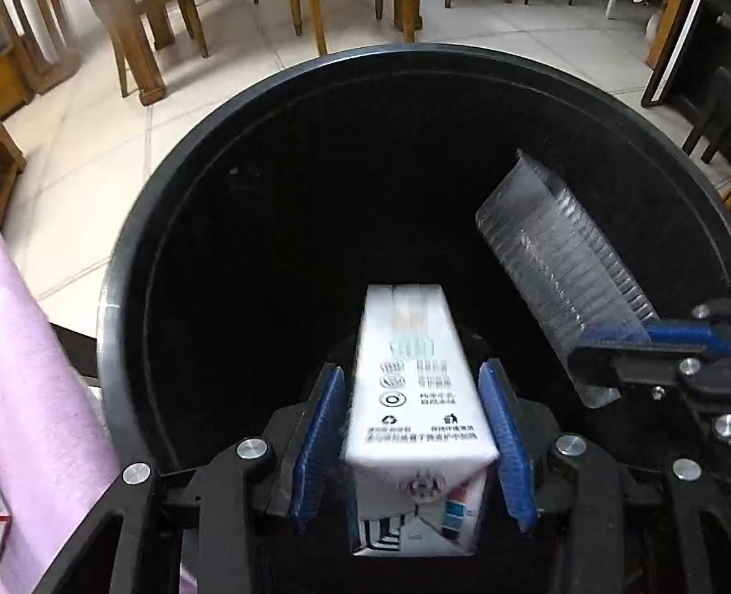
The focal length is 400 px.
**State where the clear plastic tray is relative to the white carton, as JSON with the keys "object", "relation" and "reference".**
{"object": "clear plastic tray", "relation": "to the right of", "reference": "white carton"}

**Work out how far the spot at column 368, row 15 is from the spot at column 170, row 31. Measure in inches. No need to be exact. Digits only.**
47

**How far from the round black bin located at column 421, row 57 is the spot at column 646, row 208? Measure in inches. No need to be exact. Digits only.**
6

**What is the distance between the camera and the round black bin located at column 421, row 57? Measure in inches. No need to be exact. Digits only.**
7

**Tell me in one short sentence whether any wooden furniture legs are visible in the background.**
Yes, wooden furniture legs are visible in the background.

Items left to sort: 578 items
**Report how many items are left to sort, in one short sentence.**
There are 578 items left to sort.

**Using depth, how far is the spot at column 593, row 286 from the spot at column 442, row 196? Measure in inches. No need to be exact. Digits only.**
5

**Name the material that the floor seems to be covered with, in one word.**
Tile

